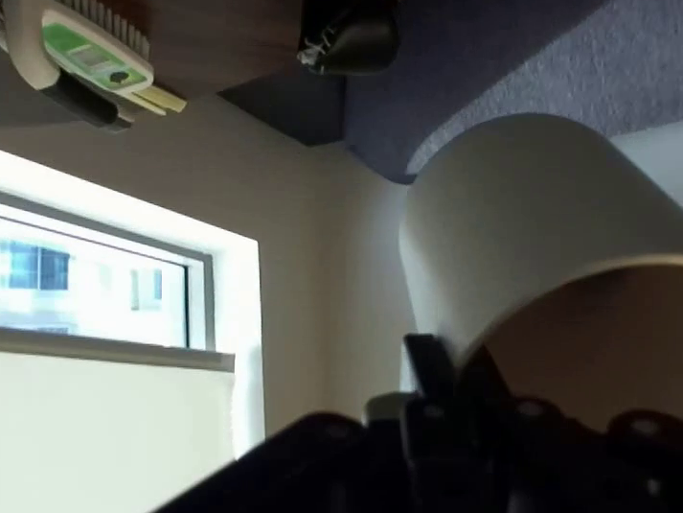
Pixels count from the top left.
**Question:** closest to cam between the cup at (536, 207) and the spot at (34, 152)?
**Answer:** The cup at (536, 207).

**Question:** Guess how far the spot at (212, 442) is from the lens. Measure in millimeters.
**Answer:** Around 1338 millimeters.

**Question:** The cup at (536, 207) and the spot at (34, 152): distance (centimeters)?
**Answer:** Around 109.0 centimeters.

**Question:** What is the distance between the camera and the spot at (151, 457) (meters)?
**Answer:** Around 1.216 meters.

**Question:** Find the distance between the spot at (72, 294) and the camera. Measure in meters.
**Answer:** Around 1.292 meters.

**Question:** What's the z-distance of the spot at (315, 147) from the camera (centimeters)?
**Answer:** Around 170.0 centimeters.

